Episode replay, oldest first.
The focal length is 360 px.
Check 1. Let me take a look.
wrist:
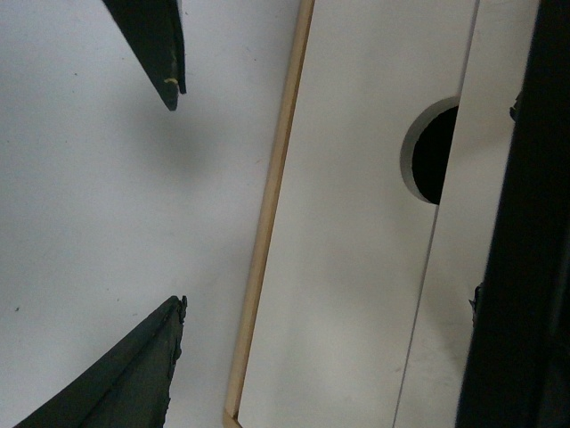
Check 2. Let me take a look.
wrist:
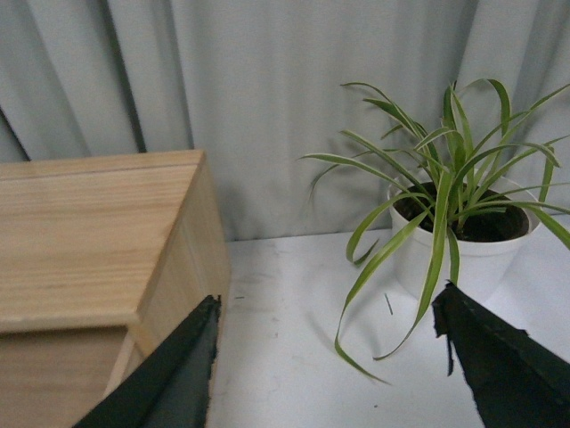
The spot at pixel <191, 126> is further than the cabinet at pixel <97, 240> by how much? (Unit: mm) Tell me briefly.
The gap is 169 millimeters.
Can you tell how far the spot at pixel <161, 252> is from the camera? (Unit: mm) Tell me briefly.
Maybe 274 millimeters.
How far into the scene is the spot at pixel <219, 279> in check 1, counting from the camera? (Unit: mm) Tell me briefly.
212 millimeters from the camera.
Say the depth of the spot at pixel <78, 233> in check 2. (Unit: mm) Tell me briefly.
The camera is 304 millimeters from the spot at pixel <78, 233> in check 2.
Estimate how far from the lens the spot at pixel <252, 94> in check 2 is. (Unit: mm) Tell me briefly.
Maybe 452 millimeters.
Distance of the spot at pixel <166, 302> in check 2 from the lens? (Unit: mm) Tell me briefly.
Looks like 272 millimeters.
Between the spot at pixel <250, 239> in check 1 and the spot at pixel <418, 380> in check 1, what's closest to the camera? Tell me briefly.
Looks like the spot at pixel <418, 380> in check 1.
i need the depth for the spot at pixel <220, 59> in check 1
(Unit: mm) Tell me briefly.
Maybe 197 millimeters.
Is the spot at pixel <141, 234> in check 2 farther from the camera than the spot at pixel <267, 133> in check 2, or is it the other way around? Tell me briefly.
The spot at pixel <267, 133> in check 2 is the farther one.
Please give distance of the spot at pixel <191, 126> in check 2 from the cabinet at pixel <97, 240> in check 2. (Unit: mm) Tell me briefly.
Somewhere around 221 millimeters.
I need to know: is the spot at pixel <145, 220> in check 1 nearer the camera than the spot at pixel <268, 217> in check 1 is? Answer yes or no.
Yes
